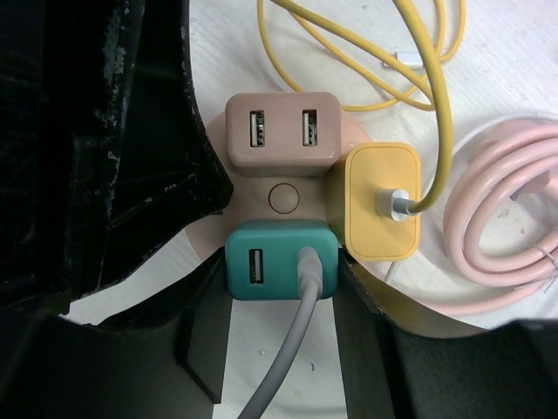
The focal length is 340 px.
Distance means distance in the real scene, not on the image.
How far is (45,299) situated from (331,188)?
107 mm

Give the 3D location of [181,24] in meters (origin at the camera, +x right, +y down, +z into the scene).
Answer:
(-0.023, -0.042, 0.075)

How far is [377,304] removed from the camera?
85 millimetres

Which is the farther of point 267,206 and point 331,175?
point 267,206

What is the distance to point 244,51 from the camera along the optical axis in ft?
0.608

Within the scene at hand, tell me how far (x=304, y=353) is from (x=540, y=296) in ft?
0.469

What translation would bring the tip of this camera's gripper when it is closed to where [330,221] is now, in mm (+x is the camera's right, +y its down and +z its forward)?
(21, -15, 2)

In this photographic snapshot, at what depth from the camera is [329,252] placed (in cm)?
12.4

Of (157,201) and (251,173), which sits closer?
(157,201)

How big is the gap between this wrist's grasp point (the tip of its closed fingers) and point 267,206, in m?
0.030

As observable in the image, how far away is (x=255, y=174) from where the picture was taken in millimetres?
150

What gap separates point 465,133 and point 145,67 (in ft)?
0.574

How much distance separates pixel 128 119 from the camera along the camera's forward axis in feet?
0.274

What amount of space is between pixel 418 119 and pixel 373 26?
5.6 centimetres

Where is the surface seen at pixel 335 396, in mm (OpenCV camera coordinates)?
(29, 108, 202)

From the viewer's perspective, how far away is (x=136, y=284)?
195 millimetres

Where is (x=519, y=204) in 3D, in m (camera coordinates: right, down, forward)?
(0.134, -0.006, 0.195)

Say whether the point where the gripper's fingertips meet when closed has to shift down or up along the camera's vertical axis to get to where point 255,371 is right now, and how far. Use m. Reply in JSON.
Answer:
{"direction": "down", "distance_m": 0.074}

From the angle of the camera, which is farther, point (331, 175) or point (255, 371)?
point (255, 371)

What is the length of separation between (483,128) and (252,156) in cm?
14.3

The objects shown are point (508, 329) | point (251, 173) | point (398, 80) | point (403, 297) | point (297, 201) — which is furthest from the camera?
point (398, 80)

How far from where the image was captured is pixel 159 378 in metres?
0.061

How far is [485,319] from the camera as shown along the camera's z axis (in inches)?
7.88

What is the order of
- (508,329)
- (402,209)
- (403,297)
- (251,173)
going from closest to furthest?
(508,329)
(403,297)
(402,209)
(251,173)

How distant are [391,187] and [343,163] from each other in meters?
0.019

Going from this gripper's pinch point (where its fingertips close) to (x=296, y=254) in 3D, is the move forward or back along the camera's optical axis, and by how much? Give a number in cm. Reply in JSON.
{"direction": "back", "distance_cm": 2.6}

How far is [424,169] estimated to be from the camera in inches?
7.56
